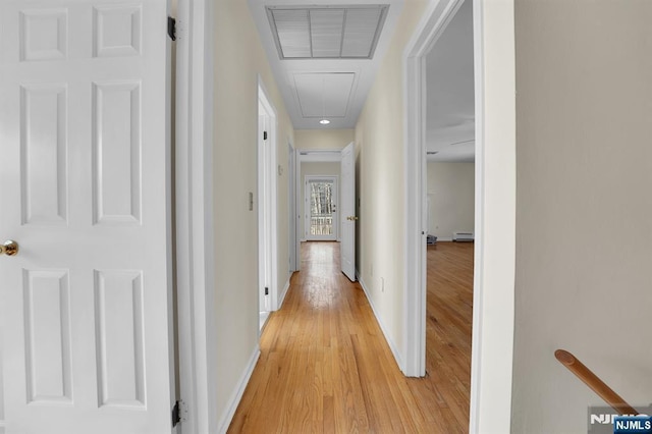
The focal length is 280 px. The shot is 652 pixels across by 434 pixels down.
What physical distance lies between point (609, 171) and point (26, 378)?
2215 millimetres

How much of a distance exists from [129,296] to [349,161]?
11.5 ft

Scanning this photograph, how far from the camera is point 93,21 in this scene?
113 centimetres

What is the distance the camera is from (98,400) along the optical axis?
1.16 meters

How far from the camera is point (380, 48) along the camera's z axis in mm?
2373

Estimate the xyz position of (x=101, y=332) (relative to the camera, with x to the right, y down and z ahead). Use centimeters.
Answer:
(-94, 48, 116)

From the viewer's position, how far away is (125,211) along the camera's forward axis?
1143 mm

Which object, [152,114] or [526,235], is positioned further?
[152,114]

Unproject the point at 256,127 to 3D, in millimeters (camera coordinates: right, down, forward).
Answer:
(-537, -686, 2141)

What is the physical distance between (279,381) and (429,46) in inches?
90.3

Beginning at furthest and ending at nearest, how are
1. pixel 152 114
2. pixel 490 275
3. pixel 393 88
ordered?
pixel 393 88 > pixel 152 114 > pixel 490 275

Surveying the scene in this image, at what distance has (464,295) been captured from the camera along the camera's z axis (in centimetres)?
347

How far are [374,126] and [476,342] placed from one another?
2.41 metres

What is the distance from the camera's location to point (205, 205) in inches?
47.1

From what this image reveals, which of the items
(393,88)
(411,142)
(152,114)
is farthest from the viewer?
(393,88)

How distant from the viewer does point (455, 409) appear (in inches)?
60.9

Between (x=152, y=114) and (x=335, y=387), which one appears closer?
(x=152, y=114)

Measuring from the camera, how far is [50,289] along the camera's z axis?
1158 mm

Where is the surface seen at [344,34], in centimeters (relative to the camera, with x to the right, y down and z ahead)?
(15, -143, 217)

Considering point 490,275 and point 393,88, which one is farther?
point 393,88

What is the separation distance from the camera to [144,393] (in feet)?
3.81

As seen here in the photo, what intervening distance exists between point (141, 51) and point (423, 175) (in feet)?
5.34

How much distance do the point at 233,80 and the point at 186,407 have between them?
166cm
